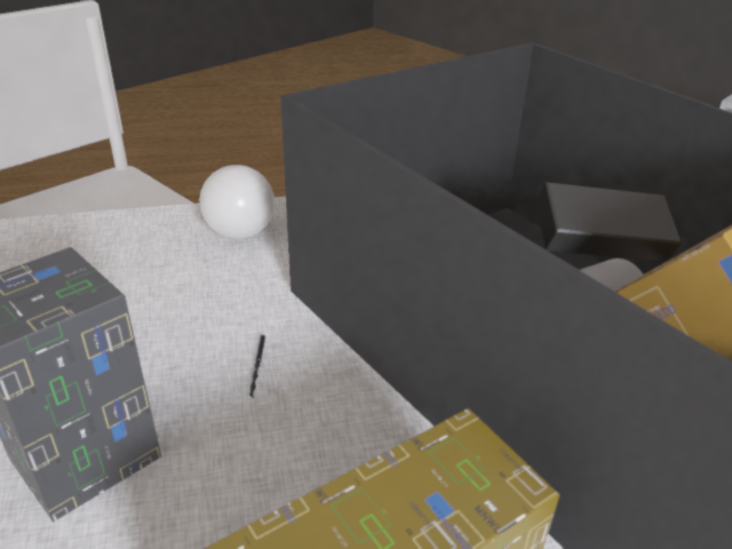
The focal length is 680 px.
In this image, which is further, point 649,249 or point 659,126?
point 659,126

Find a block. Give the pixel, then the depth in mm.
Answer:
(606, 222), 409 mm

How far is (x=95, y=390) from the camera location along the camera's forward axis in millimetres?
371

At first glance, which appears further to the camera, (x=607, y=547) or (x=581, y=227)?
(x=581, y=227)

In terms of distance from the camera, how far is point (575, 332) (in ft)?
1.04

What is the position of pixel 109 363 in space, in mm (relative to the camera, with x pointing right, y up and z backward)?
(-136, -47, -369)

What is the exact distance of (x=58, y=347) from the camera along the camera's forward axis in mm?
343

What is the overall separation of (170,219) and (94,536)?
347 millimetres

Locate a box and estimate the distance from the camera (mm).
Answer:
(58, 376), 351 mm

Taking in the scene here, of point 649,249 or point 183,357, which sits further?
point 183,357

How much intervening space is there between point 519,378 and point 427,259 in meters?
0.09

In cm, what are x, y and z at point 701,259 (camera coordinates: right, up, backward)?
(15.6, 0.7, -30.8)

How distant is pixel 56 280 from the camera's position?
365 mm

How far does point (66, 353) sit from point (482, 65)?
1.313ft

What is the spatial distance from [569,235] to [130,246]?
0.40 metres

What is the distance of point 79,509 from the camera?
0.40 meters

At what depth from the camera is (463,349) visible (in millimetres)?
396

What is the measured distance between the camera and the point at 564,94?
23.20 inches

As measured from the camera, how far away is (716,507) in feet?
0.93
